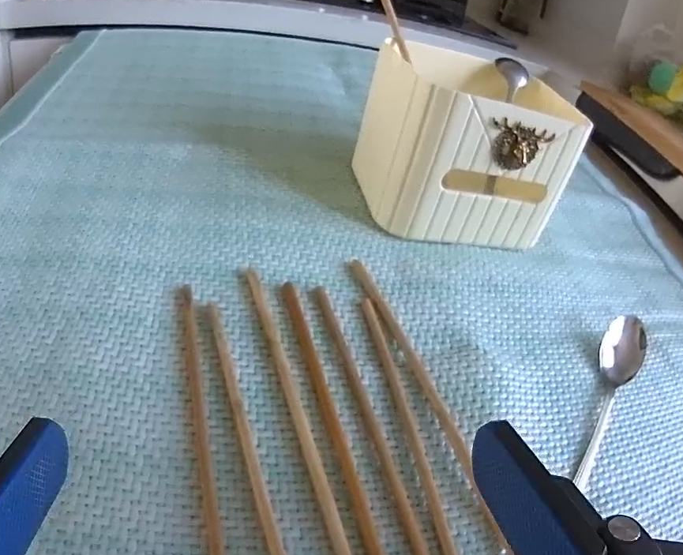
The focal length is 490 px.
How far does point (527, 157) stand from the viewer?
331mm

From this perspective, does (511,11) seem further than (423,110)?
Yes

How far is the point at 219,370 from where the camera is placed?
244 millimetres

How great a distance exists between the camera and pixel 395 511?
0.21 metres

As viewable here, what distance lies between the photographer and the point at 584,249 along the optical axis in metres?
0.44

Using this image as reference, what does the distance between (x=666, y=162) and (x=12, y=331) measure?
76.6 centimetres

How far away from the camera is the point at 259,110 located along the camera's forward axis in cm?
49.8

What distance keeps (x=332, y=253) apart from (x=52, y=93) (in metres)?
0.39

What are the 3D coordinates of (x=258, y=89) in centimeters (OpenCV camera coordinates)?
(-9.4, -22.4, 54.5)

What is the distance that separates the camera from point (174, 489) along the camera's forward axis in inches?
7.43

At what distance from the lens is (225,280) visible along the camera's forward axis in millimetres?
295

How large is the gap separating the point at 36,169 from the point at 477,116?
1.121 feet

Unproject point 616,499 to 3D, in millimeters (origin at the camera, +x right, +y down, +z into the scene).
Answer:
(169, 128, 235)

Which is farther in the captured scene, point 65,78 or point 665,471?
point 65,78

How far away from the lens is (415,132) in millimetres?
319

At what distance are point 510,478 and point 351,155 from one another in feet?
1.32

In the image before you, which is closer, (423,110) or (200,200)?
(423,110)
